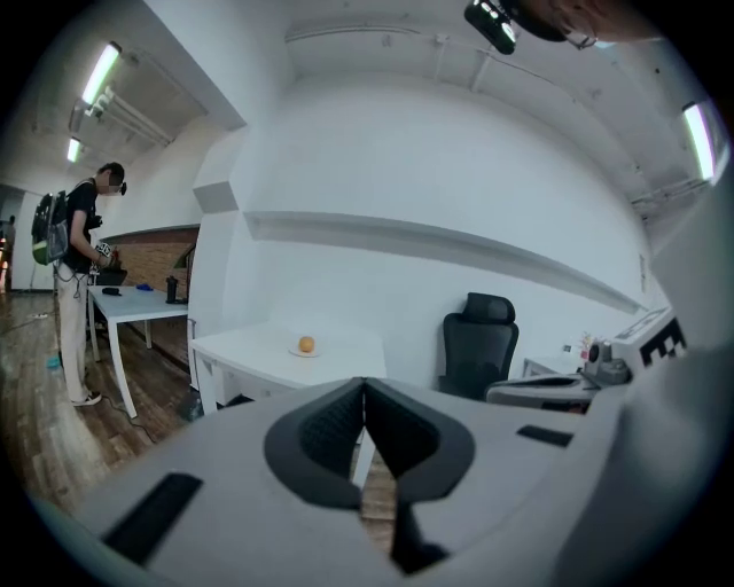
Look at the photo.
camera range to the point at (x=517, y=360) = 1.031 m
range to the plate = 0.718 m
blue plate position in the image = Not in view
